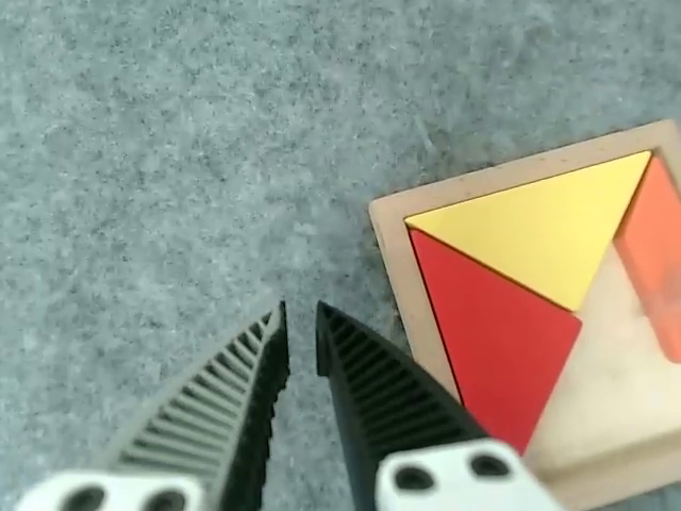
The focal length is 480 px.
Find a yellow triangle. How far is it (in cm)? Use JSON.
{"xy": [543, 233], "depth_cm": 17.6}
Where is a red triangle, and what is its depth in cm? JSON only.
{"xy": [507, 338], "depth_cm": 16.8}
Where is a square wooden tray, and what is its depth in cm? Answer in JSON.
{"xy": [603, 447], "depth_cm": 16.8}
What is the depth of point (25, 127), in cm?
18.5
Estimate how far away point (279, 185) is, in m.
0.18
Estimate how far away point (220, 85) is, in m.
0.19
